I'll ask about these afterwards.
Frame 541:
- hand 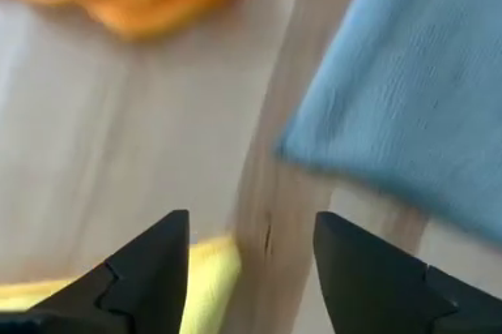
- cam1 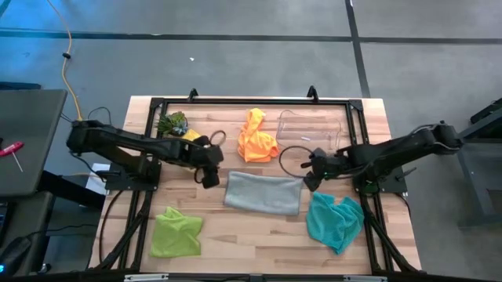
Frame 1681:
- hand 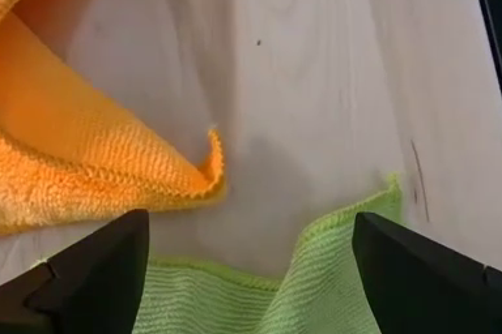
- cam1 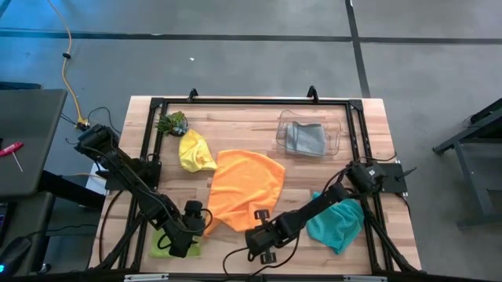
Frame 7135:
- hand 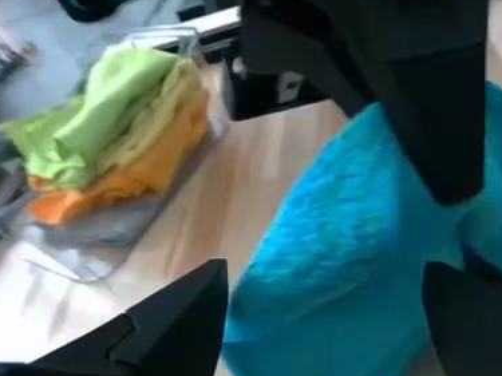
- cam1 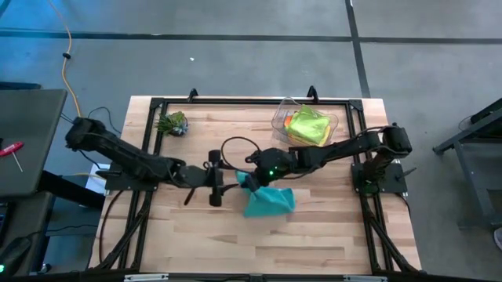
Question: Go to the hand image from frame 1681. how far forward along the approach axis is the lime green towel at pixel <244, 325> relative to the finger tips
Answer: 2.5 centimetres

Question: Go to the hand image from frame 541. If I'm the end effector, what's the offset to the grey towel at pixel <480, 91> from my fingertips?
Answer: 11.4 centimetres to the right, 1.7 centimetres up, 10.5 centimetres forward

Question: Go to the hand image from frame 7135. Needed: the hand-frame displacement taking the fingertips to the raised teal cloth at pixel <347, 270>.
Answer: 0.1 centimetres to the right, 1.1 centimetres up, 1.4 centimetres back

